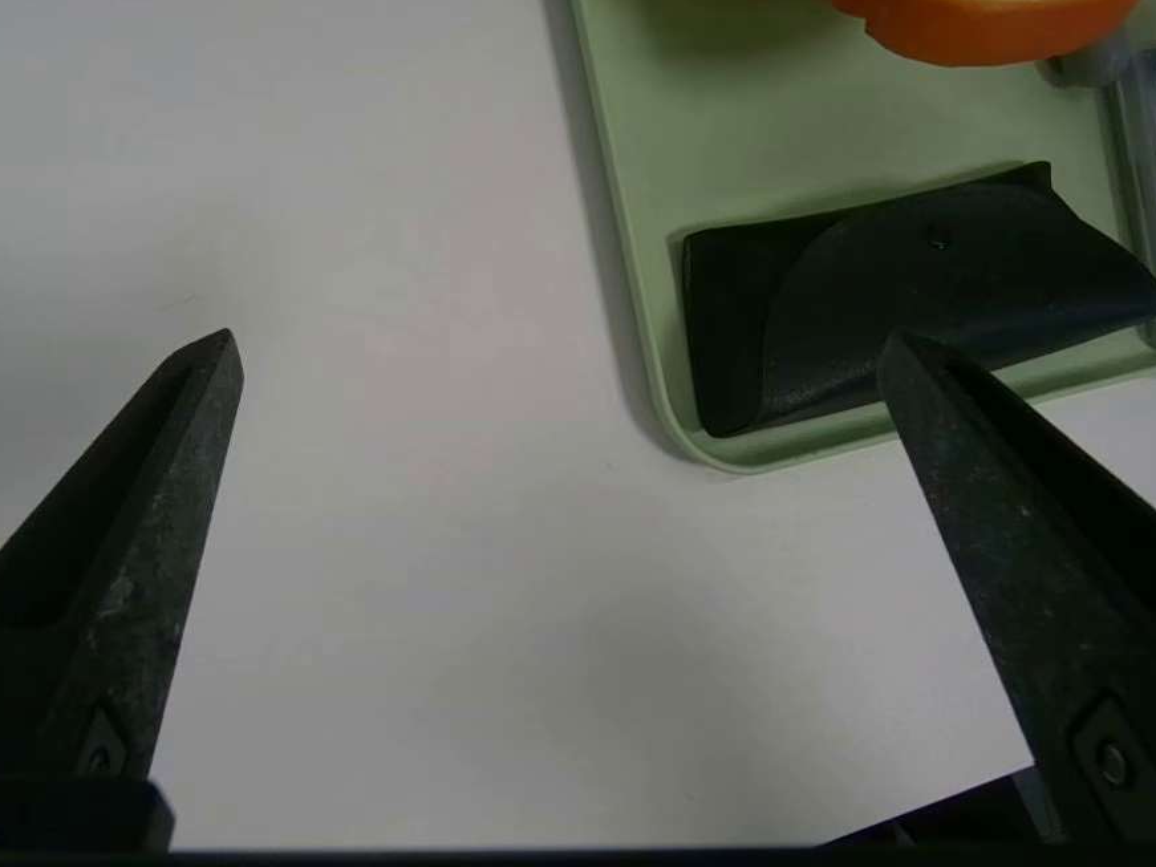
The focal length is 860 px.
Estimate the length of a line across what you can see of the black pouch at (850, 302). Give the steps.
Physical size ≈ 16.2 cm
Edges: (686, 341), (1116, 241)
Size in the image = sqrt((1116 - 686)^2 + (341 - 241)^2) = 441 px
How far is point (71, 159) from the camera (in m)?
0.268
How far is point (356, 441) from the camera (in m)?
0.282
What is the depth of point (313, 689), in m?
0.276
